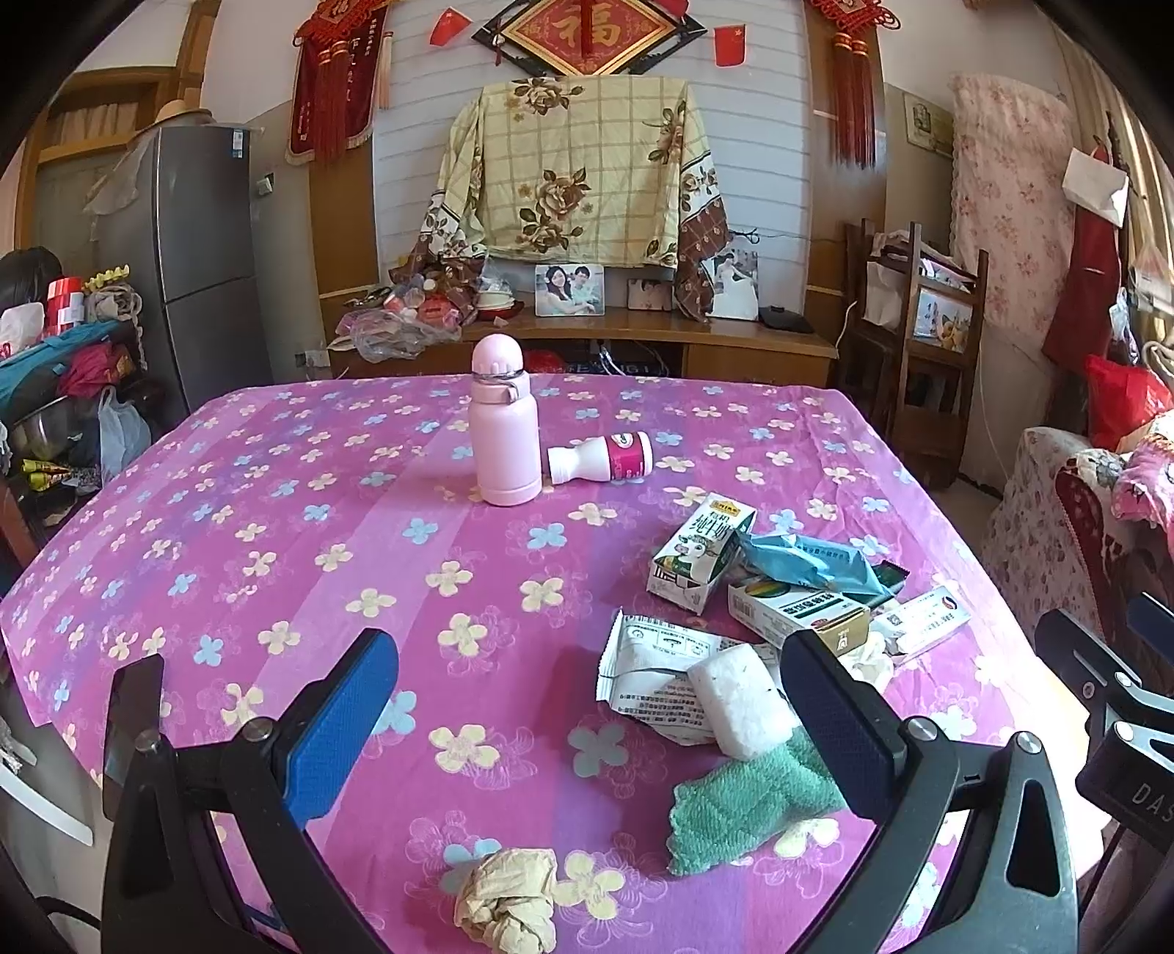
Would the pink flask at pixel column 503, row 412 make it through a 10 cm-wide passage?
a. No
b. Yes
b
what is distance of the pink flask at pixel column 503, row 412 to the camera
a. 72.7 cm
b. 12.3 cm
c. 22.2 cm
d. 40.2 cm
d
Can you see whether the white block at pixel column 752, row 720 or the blue wrapper at pixel column 789, row 558 is farther from the camera?
a. the blue wrapper
b. the white block
a
